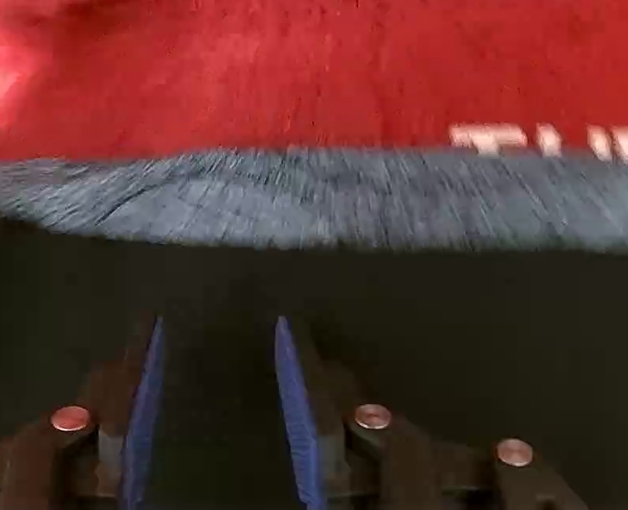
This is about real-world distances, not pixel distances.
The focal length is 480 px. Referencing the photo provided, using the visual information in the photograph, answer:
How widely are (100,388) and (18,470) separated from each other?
2.7cm

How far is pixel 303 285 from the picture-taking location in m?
0.162

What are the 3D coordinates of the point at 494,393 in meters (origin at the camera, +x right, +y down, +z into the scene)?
(0.059, 0.045, 0.144)

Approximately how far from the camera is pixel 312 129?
180mm

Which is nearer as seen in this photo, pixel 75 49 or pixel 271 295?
pixel 271 295

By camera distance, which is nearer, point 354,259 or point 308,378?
point 308,378

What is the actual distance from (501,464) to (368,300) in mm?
87

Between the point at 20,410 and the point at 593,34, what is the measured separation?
287 mm

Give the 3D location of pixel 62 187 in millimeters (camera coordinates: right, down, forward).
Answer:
(-110, -28, 190)

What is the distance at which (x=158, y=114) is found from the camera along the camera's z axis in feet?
0.647

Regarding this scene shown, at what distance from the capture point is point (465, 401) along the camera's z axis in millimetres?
145

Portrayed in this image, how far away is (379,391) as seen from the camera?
14.9cm

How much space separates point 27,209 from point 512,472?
20.9 cm

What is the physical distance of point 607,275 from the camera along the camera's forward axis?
0.473 ft

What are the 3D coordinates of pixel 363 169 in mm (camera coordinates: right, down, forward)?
(18, -30, 169)

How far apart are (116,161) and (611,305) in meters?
0.201

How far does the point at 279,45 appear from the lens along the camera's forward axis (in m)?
0.191

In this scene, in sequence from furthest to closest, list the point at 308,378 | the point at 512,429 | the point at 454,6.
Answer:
1. the point at 454,6
2. the point at 512,429
3. the point at 308,378

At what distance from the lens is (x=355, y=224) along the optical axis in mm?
164

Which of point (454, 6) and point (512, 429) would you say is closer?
point (512, 429)

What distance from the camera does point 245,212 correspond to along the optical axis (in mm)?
173

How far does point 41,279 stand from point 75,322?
2.7 centimetres

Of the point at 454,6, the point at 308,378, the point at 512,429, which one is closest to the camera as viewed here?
the point at 308,378
